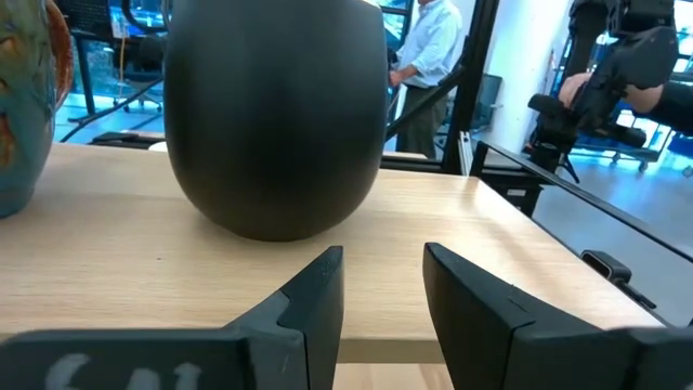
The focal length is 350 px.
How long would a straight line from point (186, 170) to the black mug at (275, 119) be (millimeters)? ~51 mm.
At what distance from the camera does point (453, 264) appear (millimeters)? ~87 mm.
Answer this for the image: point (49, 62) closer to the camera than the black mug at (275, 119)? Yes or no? No.
